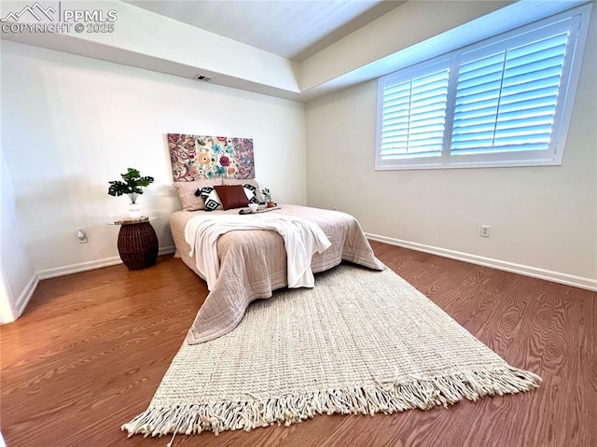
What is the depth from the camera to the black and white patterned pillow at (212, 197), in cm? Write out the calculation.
Edge pixels: (205, 186), (214, 210)
True size across the view ≈ 30.2 cm
Apparent size = sqrt((214 - 205)^2 + (210 - 186)^2) = 26 px
Focal length ≈ 230 px
Depth = focal length * true size / apparent size = 230 * 30.2 / 26 = 267.2 cm
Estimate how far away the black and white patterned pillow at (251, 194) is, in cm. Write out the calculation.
Edge pixels: (248, 183), (254, 203)
True size across the view ≈ 27.3 cm
Apparent size = sqrt((254 - 248)^2 + (203 - 183)^2) = 21 px
Depth = focal length * true size / apparent size = 230 * 27.3 / 21 = 299.0 cm
